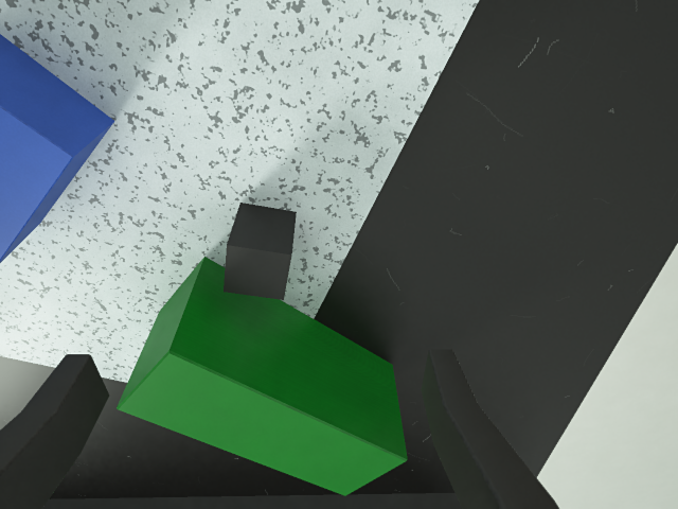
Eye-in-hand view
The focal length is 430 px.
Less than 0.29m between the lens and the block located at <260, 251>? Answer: yes
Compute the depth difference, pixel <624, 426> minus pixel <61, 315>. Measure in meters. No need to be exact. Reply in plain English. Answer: By about 1.54m.
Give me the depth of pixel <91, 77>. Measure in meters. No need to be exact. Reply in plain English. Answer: Estimated at 0.19m.
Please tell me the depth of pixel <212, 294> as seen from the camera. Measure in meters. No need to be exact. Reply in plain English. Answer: The camera is 0.23m from pixel <212, 294>.
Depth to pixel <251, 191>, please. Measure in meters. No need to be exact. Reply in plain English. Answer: The camera is 0.22m from pixel <251, 191>.
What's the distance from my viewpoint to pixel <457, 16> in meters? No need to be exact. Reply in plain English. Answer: Its depth is about 0.18m.
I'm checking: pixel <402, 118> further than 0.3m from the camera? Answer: no
